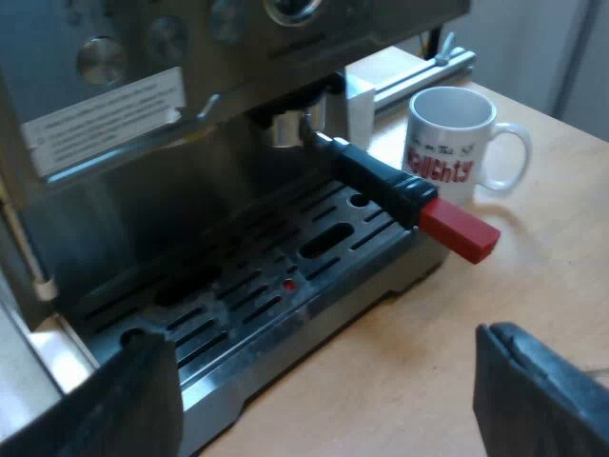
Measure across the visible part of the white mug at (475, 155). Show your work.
True span ≈ 13.5 cm
Endpoints: (409, 108), (515, 184)
Span in the image = √((515 - 409)² + (184 - 108)²) = 130 px
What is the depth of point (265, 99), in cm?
29.7
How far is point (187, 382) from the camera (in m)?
0.374
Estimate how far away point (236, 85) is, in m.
0.279
